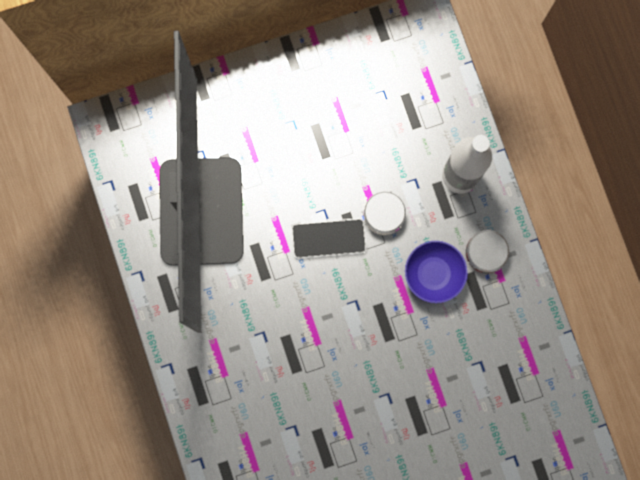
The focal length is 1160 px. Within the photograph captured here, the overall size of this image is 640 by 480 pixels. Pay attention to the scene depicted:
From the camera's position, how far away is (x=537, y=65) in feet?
10.125

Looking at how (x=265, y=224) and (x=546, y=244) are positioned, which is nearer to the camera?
(x=265, y=224)

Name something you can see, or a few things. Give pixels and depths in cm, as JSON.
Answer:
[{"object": "can", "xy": [384, 213], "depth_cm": 234.0}, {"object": "phone", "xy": [328, 238], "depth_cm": 235.9}]

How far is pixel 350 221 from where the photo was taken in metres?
2.364

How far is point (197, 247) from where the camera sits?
2.219m

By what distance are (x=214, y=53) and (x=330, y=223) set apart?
508 millimetres

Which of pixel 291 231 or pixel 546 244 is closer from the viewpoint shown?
pixel 291 231

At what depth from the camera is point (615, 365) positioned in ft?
9.774

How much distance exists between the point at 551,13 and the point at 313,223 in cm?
102.6

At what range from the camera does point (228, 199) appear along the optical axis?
236.8 centimetres

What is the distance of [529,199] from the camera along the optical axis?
3.037 meters

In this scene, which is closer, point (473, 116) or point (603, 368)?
point (473, 116)

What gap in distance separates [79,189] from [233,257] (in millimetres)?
838

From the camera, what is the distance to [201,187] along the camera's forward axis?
2371mm

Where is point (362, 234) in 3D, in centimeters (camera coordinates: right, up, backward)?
(8.6, 1.1, -236.1)

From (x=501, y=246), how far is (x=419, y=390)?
0.332 m

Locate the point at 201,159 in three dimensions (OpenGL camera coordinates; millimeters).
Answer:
(-242, 165, -2379)

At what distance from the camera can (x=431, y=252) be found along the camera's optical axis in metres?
2.352
